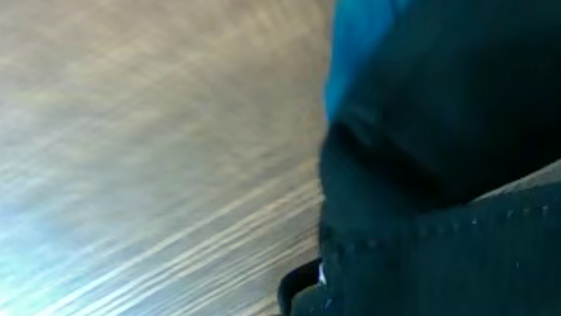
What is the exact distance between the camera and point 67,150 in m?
0.177

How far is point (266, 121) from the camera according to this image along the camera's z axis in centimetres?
17.2

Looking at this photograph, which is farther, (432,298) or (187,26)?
(187,26)

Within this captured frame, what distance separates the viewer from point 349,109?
150 mm

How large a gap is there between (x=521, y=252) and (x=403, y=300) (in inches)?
1.24

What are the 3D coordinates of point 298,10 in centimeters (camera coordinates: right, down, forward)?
(0.5, -4.3, 17.1)

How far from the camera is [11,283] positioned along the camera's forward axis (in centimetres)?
17.9

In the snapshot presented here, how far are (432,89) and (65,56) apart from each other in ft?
0.346

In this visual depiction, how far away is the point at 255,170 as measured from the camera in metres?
0.173

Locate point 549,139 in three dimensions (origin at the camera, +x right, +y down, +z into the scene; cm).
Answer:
(6.9, -0.5, 14.8)

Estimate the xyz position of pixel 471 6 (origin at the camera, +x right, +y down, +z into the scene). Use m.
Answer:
(0.047, -0.037, 0.142)

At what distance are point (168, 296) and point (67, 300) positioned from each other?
0.029 meters

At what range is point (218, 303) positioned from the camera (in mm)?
174

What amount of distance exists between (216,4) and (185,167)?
0.048m

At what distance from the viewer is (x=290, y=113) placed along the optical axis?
17.2cm

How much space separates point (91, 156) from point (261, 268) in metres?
0.059

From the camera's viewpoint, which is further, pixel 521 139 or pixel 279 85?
pixel 279 85

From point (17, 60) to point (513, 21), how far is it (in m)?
0.138

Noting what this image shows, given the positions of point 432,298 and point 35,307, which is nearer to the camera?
point 432,298

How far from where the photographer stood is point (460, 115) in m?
0.146

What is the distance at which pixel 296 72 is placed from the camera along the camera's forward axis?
172 millimetres
